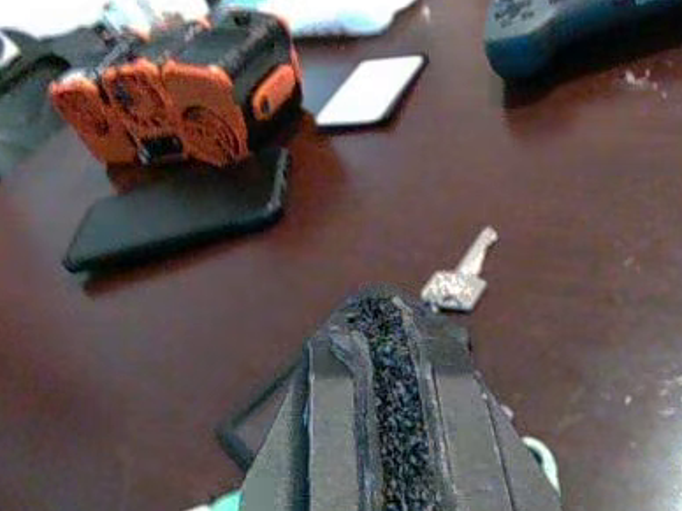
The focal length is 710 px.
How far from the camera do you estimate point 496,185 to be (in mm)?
435

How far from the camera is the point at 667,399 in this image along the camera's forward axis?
0.897ft

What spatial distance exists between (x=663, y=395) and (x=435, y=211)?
0.632ft

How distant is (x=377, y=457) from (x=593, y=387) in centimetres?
23.7

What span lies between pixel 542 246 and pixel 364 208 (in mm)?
135

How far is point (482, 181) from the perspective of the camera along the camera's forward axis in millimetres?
445

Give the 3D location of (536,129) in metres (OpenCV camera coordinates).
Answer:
(0.127, -0.082, 0.469)

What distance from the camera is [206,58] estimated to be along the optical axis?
0.53m

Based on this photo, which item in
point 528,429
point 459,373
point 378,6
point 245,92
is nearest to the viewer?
point 459,373

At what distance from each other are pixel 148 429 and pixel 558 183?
26.5 centimetres

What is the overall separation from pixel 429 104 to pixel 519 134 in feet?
0.36

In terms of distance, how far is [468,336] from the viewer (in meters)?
0.34

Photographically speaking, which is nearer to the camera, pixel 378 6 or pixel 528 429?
pixel 528 429

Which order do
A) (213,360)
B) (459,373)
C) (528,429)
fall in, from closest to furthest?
1. (459,373)
2. (528,429)
3. (213,360)

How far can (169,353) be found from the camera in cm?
42.3

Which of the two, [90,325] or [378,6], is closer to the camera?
[90,325]

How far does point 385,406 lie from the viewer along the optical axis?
0.08m

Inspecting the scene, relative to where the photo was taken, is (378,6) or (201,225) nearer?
(201,225)

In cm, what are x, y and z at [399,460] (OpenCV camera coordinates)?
(0.6, 2.2, 7.6)

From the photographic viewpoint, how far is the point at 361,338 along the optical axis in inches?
3.78

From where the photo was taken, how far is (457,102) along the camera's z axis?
0.55 m

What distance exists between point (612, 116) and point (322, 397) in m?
0.42

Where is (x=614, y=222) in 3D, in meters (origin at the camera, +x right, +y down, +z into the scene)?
(0.138, -0.017, 0.369)
